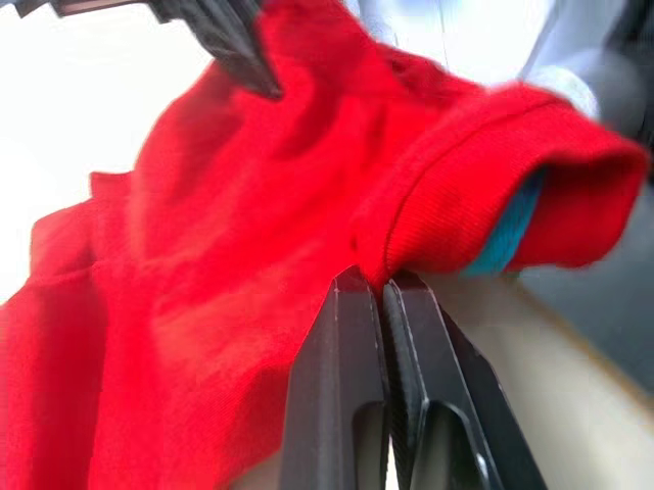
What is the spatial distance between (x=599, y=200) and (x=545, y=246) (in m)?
0.015

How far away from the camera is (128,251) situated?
0.157 m

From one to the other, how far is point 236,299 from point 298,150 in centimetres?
6.0

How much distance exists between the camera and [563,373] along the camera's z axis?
127mm

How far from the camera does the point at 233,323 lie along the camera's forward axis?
115mm

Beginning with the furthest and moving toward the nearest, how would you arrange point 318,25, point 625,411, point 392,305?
1. point 318,25
2. point 625,411
3. point 392,305

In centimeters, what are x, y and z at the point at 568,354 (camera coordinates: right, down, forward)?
(7.9, 3.6, 12.9)

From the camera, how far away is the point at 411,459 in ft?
0.201

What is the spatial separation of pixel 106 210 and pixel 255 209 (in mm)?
73

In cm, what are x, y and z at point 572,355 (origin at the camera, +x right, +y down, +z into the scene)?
(8.0, 3.6, 12.9)

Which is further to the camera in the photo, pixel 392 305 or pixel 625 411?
pixel 625 411

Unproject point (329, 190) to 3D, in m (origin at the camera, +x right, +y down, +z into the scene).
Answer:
(0.001, -0.019, 0.141)

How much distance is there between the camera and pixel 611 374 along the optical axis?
122 millimetres

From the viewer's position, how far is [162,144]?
156 mm

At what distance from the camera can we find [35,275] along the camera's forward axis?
0.153m

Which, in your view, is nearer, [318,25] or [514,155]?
[514,155]

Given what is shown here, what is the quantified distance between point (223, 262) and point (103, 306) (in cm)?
5.7

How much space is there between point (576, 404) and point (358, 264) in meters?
0.088

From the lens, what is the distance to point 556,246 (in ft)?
0.304

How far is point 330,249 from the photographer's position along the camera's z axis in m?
0.121

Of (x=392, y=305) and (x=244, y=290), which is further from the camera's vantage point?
(x=244, y=290)

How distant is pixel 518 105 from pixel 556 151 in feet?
0.049

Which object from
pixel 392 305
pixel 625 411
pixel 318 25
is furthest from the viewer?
pixel 318 25
